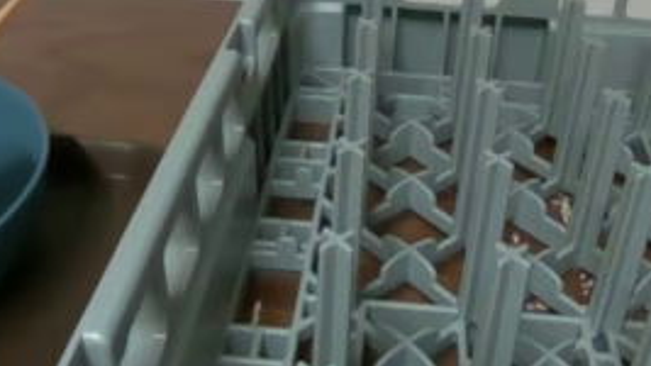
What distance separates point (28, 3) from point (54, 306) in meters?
0.336

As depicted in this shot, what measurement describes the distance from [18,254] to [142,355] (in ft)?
0.427

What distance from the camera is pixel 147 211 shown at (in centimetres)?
23.8

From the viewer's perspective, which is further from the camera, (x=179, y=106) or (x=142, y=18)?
(x=142, y=18)

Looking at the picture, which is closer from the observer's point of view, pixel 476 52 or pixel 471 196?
pixel 471 196

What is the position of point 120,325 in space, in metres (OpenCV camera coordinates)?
(-0.050, 0.035, 0.203)

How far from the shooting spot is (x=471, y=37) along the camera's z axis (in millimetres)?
442

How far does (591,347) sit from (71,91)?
34.2cm

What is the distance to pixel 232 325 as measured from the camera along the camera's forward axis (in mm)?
313

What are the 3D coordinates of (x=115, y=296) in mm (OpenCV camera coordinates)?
(-53, 28, 207)

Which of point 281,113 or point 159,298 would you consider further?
point 281,113

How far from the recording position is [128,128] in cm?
46.2

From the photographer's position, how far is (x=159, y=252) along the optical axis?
0.770 ft

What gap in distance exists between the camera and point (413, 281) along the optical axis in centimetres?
33.6

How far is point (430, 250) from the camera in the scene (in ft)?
1.136

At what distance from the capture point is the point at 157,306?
0.783ft

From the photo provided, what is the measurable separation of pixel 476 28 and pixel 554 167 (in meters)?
0.092
